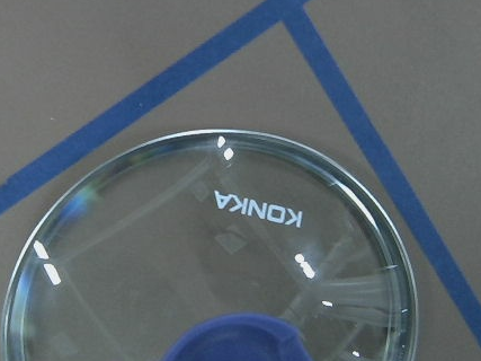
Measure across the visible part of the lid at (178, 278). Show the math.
Real size: about 17.4 cm
Edge pixels: (12, 278), (411, 278)
Size in the image = 411 - 12 = 399 px
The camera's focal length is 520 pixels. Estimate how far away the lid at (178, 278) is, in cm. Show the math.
Distance = focal length * real size / size in the image = 520 * 17.4 / 399 = 22.7 cm
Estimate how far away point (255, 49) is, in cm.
21.4
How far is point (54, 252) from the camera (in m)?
0.22
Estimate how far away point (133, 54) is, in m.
0.21
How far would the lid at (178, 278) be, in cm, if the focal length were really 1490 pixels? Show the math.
Distance = focal length * real size / size in the image = 1490 * 17.4 / 399 = 65.0 cm
